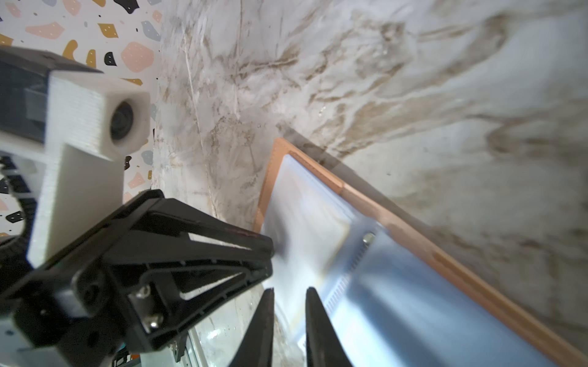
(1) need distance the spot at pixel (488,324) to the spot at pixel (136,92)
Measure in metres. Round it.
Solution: 0.17 metres
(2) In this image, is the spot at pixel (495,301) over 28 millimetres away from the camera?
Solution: yep
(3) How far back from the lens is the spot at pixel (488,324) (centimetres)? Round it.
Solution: 6 centimetres
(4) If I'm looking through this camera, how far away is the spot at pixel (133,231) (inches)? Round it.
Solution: 4 inches
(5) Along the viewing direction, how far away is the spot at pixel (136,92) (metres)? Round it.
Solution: 0.10 metres
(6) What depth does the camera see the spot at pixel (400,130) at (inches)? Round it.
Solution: 4 inches
